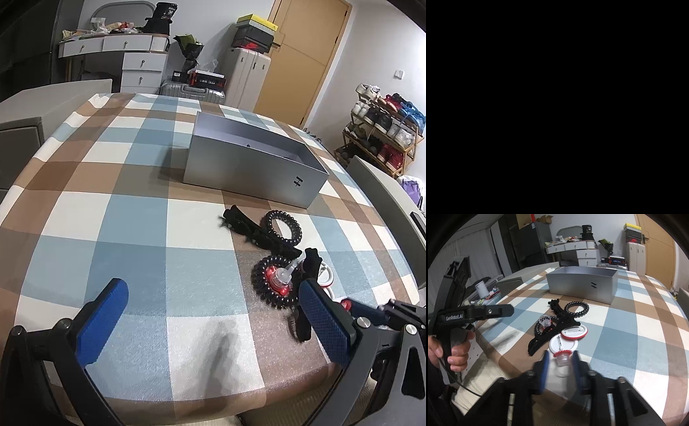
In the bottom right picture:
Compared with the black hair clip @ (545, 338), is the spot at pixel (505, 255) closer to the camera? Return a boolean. false
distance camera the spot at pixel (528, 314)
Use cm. Approximately 22.8 cm.
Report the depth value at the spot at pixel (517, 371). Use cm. It's about 12.2 cm away.
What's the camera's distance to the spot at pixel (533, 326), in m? I'd estimate 0.191 m.
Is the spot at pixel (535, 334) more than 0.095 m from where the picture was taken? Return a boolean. true
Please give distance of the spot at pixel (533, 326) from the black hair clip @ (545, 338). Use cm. Straight line: 5.4 cm.
